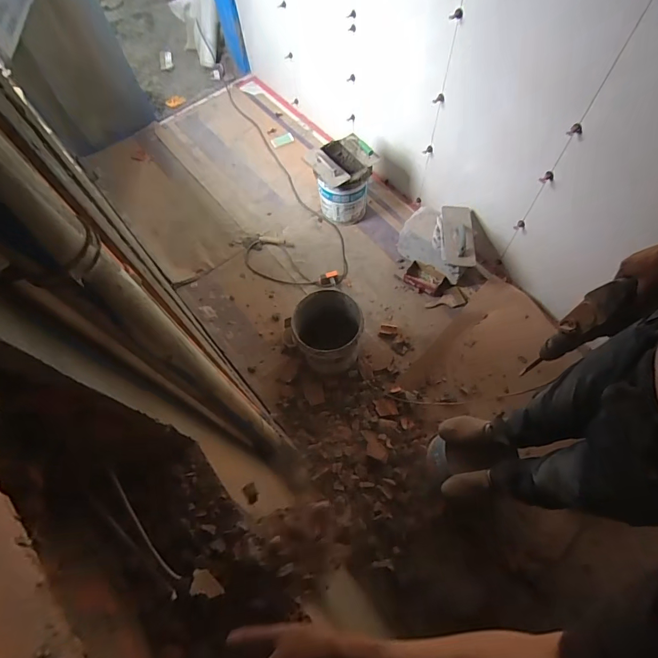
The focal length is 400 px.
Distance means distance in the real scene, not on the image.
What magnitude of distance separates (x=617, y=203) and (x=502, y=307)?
0.67 meters

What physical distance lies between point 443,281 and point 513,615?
4.777 ft

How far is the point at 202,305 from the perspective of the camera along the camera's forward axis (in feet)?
6.84

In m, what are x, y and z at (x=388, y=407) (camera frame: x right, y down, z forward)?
(0.272, 0.358, 1.816)

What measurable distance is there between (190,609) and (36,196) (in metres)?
0.56

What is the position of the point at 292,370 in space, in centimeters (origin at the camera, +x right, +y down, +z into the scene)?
(-18.1, 20.4, 196.0)

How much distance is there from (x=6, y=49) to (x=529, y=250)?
2480 millimetres

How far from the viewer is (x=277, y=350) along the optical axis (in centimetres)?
197.4

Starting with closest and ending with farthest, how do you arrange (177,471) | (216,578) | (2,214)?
(2,214) → (216,578) → (177,471)

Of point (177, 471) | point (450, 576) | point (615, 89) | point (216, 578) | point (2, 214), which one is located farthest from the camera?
point (450, 576)

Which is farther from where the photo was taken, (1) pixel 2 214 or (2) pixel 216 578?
(2) pixel 216 578

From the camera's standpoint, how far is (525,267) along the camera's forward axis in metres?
2.00

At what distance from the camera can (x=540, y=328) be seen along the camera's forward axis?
2.00 meters

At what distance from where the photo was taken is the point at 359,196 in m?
2.17

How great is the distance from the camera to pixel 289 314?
211.7 cm

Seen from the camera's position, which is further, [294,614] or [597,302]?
[597,302]

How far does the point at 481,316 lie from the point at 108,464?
72.99 inches

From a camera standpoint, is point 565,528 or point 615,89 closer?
point 615,89

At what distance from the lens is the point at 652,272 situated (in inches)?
27.63

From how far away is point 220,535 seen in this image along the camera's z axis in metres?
0.62

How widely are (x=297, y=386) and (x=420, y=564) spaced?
2.959 ft

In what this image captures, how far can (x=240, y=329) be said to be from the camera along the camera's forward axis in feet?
6.71

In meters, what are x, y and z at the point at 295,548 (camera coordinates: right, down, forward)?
(-0.054, 0.353, 0.638)
